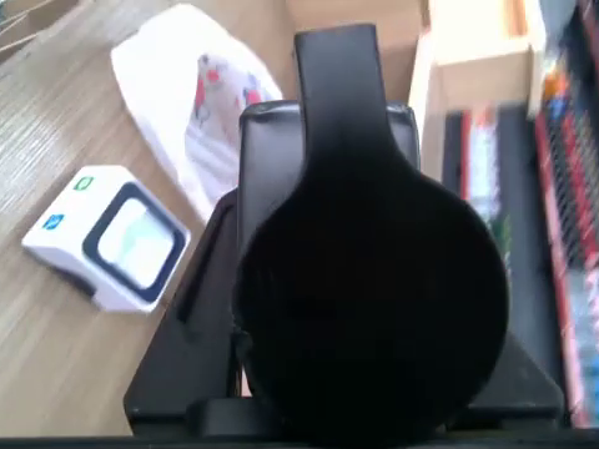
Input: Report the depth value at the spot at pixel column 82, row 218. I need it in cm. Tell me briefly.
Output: Depth: 31.0 centimetres.
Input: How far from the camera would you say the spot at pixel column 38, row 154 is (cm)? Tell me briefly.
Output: Estimated at 32.7 centimetres.
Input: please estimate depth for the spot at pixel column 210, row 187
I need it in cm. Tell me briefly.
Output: It's about 53.0 centimetres away.
